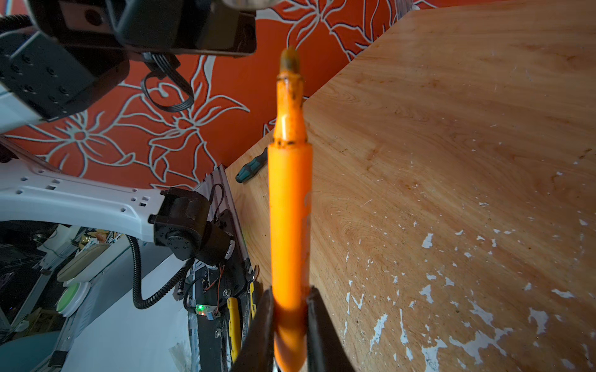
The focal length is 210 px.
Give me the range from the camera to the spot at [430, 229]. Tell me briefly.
Roughly 25.7 cm from the viewpoint.
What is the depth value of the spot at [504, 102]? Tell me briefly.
Roughly 30.4 cm.
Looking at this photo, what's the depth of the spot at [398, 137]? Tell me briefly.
Around 36.7 cm.
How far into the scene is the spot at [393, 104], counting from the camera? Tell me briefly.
Roughly 42.3 cm.
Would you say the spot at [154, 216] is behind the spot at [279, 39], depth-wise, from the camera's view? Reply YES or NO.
NO
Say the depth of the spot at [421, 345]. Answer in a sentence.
The depth is 20.2 cm.
